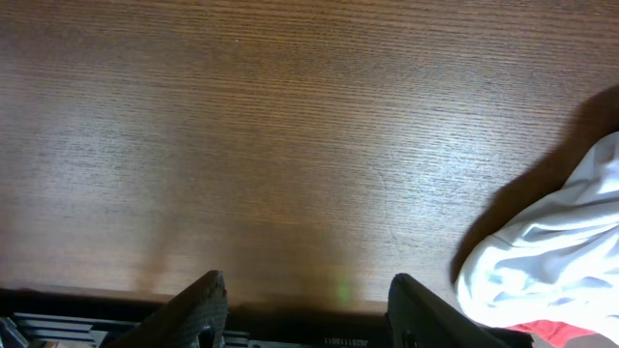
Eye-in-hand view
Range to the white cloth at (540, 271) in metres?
0.223 m

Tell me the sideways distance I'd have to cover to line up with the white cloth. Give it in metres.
right 0.167 m

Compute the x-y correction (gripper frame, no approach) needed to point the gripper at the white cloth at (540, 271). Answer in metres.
right 0.167 m / down 0.086 m

